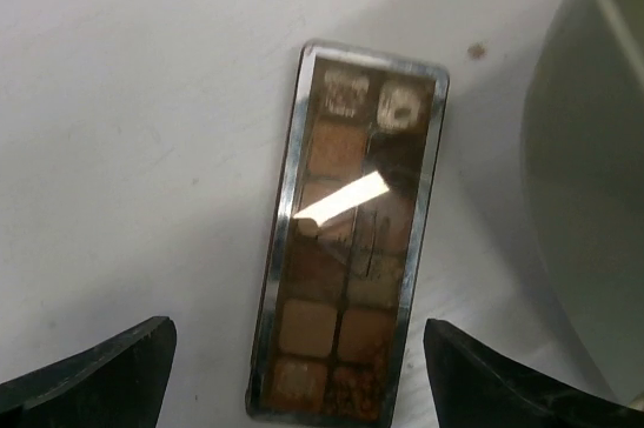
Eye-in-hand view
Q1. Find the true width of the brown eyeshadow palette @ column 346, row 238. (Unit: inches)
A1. 2.1

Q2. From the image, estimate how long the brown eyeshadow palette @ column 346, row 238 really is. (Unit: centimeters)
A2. 13.1

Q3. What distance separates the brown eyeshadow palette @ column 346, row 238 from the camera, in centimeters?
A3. 16.0

